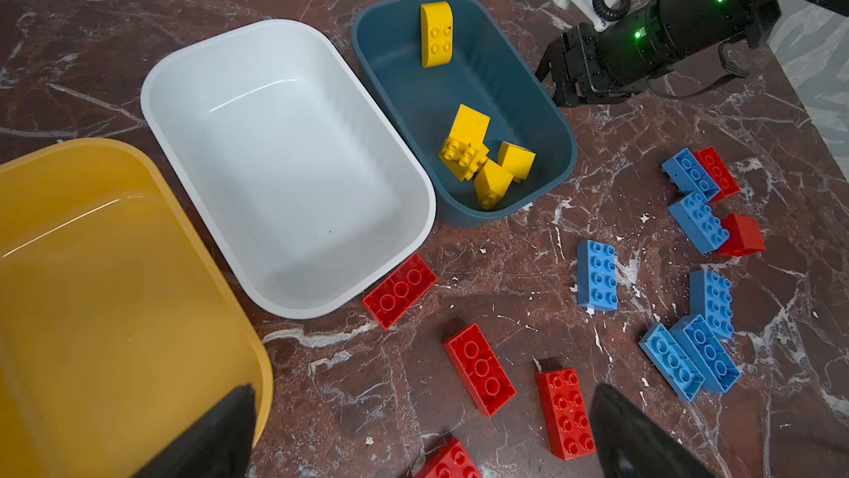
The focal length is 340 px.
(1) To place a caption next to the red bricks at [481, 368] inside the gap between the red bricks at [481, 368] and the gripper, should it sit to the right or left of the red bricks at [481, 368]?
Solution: Left
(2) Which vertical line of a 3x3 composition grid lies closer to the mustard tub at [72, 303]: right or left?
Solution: Left
